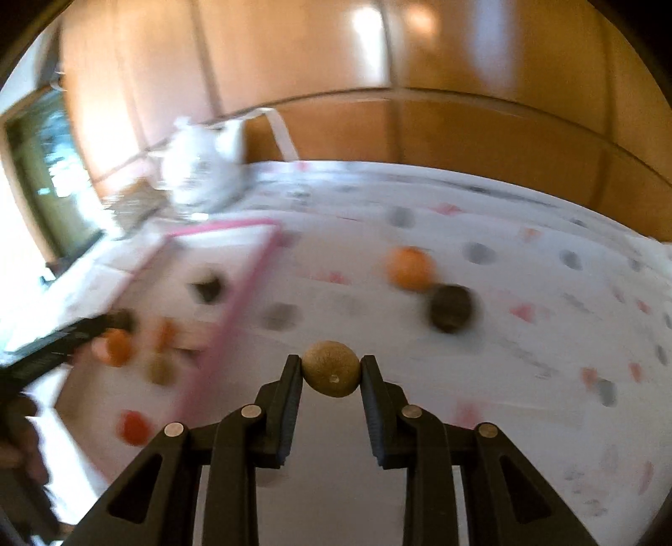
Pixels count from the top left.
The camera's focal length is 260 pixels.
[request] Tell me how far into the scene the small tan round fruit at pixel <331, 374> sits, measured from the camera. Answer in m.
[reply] 0.099 m
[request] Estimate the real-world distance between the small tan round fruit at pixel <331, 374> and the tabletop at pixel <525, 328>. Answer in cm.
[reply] 18.5 cm
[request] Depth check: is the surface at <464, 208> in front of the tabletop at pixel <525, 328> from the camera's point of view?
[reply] no
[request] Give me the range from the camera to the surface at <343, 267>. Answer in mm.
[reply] 251 mm
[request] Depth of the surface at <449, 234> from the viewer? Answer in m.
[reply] 0.266 m
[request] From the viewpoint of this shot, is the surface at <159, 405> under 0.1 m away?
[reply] no
